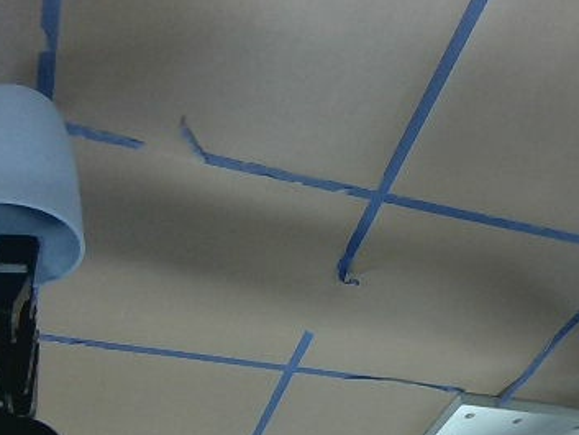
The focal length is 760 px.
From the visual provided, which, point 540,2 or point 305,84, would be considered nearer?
point 540,2

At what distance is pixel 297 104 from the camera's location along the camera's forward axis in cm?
51.0

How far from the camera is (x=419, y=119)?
1.701ft

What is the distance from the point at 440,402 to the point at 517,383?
82mm

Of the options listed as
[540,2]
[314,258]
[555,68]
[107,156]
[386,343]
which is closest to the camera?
[540,2]

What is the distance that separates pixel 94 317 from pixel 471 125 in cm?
34.8

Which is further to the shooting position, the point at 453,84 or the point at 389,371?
the point at 389,371

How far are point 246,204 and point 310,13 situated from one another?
158mm

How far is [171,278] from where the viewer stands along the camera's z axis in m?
0.622

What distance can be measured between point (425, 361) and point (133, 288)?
283 mm

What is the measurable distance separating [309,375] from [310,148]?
277mm

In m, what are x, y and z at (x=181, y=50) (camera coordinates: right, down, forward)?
(-0.064, -0.100, 0.481)

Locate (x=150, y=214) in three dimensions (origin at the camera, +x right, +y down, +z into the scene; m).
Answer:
(-0.101, -0.002, 0.574)

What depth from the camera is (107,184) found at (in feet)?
1.816

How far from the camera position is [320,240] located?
1.965ft

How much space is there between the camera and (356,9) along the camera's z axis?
0.463 metres

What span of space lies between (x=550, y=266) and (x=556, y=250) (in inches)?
0.76

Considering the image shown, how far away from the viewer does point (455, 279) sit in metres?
0.636

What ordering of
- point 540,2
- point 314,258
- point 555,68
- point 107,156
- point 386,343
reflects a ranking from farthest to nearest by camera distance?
point 386,343
point 314,258
point 107,156
point 555,68
point 540,2

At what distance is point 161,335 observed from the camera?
67.5 centimetres

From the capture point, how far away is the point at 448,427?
792 millimetres

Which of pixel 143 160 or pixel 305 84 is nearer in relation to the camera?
pixel 305 84

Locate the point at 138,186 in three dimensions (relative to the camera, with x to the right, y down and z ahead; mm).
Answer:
(-105, -21, 555)
